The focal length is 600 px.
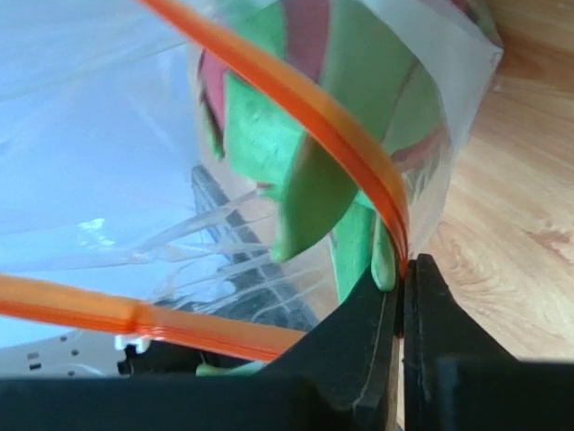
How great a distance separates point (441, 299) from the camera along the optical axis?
0.347ft

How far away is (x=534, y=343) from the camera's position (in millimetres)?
232

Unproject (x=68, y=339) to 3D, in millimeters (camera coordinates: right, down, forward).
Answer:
(-182, 106, 558)

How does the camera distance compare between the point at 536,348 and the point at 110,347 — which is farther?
the point at 110,347

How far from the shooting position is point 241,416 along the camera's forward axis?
3.4 cm

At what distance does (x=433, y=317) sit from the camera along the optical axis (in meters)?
0.097

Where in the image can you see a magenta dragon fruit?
(330, 72)

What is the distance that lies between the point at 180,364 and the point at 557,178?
44.2 cm

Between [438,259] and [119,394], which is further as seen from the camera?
[438,259]

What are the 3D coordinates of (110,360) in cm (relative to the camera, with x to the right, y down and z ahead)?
(-14.6, 12.3, 55.1)

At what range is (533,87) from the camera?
0.196m

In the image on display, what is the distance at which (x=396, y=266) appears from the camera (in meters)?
0.124

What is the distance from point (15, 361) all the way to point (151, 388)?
0.549m

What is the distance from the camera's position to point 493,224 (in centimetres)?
23.8

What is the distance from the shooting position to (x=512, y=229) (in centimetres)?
22.8

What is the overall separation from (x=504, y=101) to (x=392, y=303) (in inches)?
5.38
